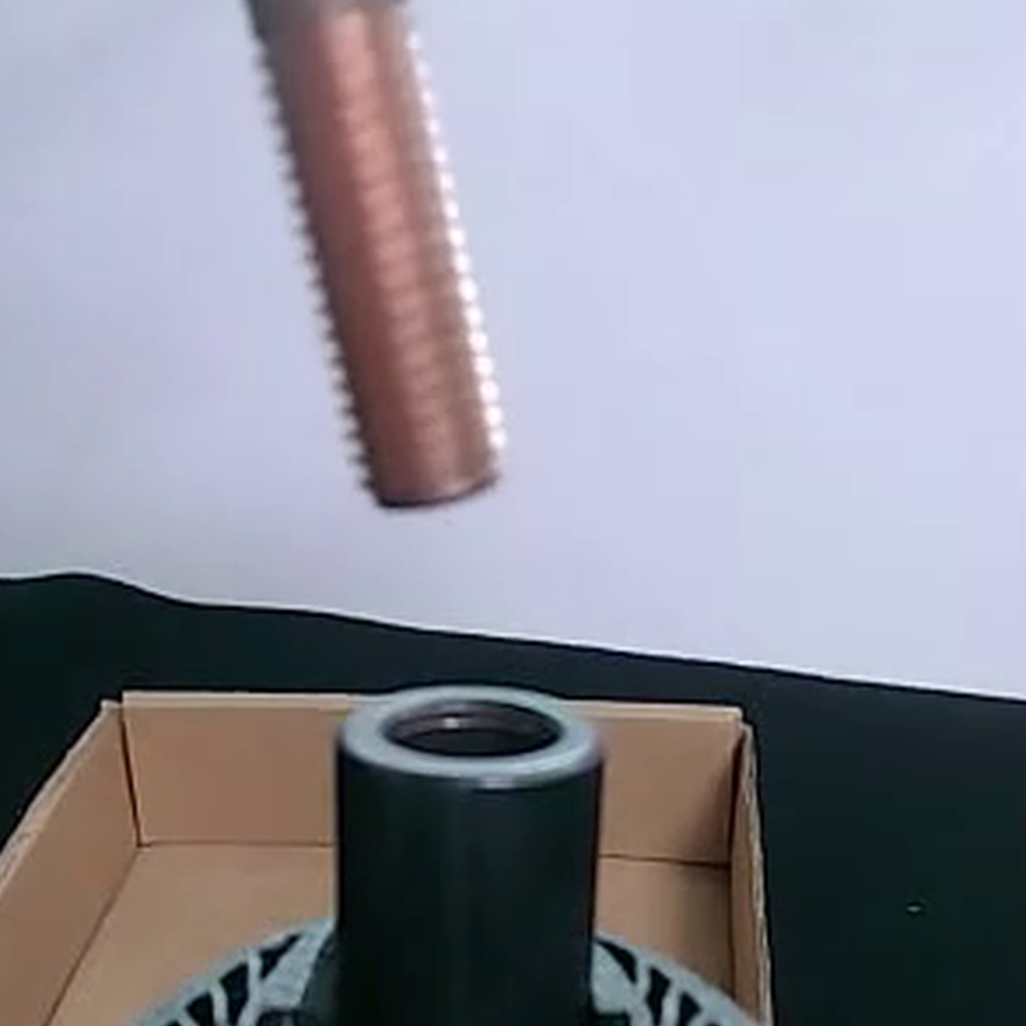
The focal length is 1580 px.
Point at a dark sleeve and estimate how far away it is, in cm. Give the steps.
Pixel: (463, 950)
Edge pixels: (336, 958), (588, 963)
Size in the image = sqrt((588 - 336)**2 + (963 - 958)**2) = 252 px
True size ~ 1.8 cm
Depth = focal length * true size / size in the image = 1580 * 1.8 / 252 = 11.3 cm
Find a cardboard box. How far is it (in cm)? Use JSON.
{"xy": [225, 779], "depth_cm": 38.6}
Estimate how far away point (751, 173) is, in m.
0.40
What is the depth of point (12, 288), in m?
0.46
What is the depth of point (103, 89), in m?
0.43
